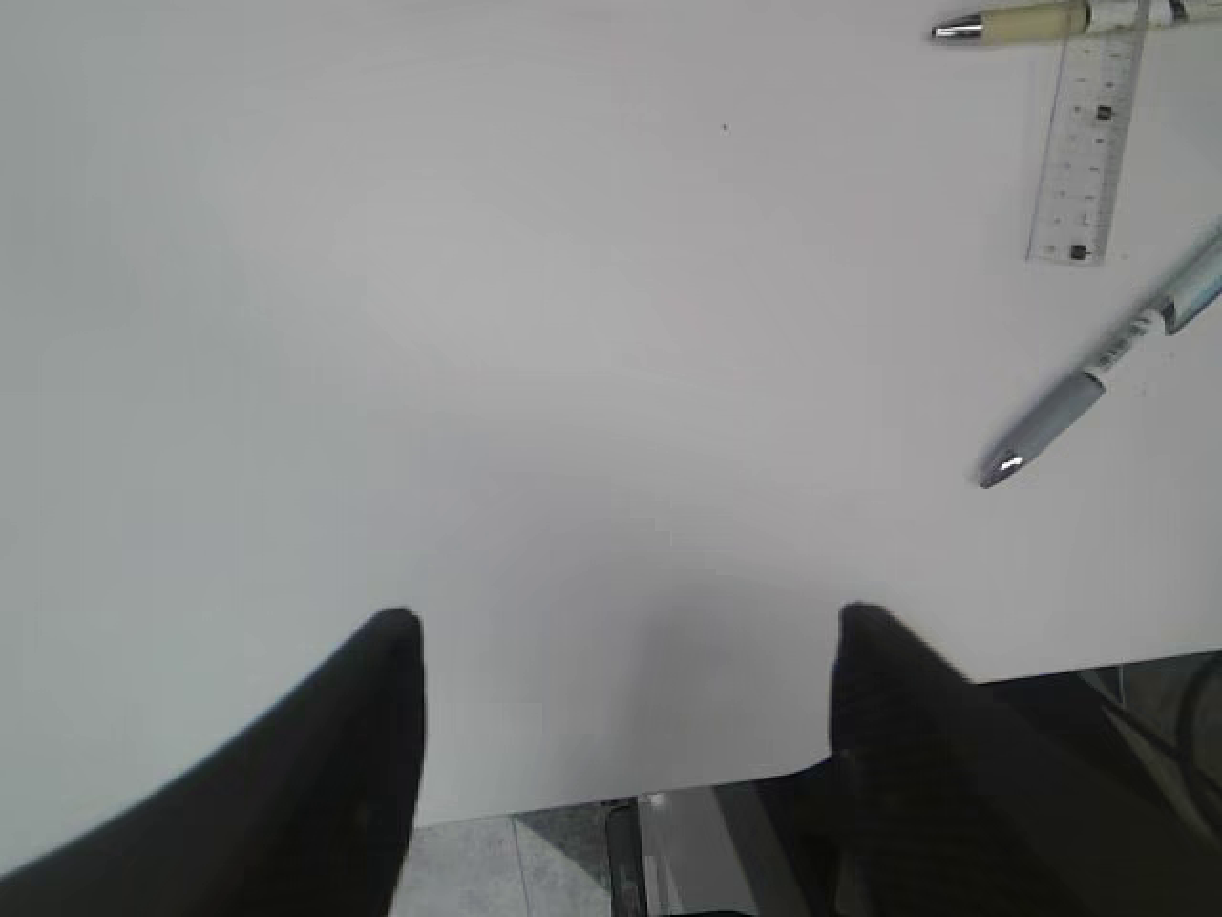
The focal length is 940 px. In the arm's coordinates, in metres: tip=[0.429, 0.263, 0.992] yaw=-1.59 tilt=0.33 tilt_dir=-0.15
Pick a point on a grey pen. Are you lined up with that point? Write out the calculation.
Grey pen: pixel (1180, 300)
Going straight down, the gripper lands at: (591, 490)
Gap right in the image ≈ 0.217 m
Gap up in the image ≈ 0.073 m
Image right, in the arm's axes = (cos(yaw), sin(yaw)) = (cos(-1.59), sin(-1.59)) = (-0.019, -1.000)
Image up, in the arm's axes = (-sin(yaw), cos(yaw)) = (1.000, -0.019)
Move = gap right * image right + gap up * image up = 0.217 * (-0.019, -1.000) + 0.073 * (1.000, -0.019) = (0.069, -0.218) m
New position = tip + move = (0.429, 0.263) + (0.069, -0.218) = (0.498, 0.045) m
Distance to move = sqrt(0.069^2 + (-0.218)^2) = 0.229 m
Lined up (within 0.02 m)? 0.229 >= 0.02, so no
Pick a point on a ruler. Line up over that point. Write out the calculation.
Ruler: pixel (1096, 85)
Going straight down, the gripper lands at: (591, 490)
Gap right in the image ≈ 0.185 m
Gap up in the image ≈ 0.153 m
Image right, in the arm's axes = (cos(yaw), sin(yaw)) = (cos(-1.59), sin(-1.59)) = (-0.019, -1.000)
Image up, in the arm's axes = (-sin(yaw), cos(yaw)) = (1.000, -0.019)
Move = gap right * image right + gap up * image up = 0.185 * (-0.019, -1.000) + 0.153 * (1.000, -0.019) = (0.149, -0.188) m
New position = tip + move = (0.429, 0.263) + (0.149, -0.188) = (0.578, 0.075) m
Distance to move = sqrt(0.149^2 + (-0.188)^2) = 0.240 m
Lined up to begin with (within 0.02 m)? 0.240 >= 0.02, so no
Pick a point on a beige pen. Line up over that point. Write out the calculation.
Beige pen: pixel (1016, 29)
Going straight down, the gripper lands at: (591, 490)
Gap right in the image ≈ 0.152 m
Gap up in the image ≈ 0.169 m
Image right, in the arm's axes = (cos(yaw), sin(yaw)) = (cos(-1.59), sin(-1.59)) = (-0.019, -1.000)
Image up, in the arm's axes = (-sin(yaw), cos(yaw)) = (1.000, -0.019)
Move = gap right * image right + gap up * image up = 0.152 * (-0.019, -1.000) + 0.169 * (1.000, -0.019) = (0.166, -0.155) m
New position = tip + move = (0.429, 0.263) + (0.166, -0.155) = (0.595, 0.108) m
Distance to move = sqrt(0.166^2 + (-0.155)^2) = 0.227 m
Lined up to begin with (within 0.02 m)? 0.227 >= 0.02, so no
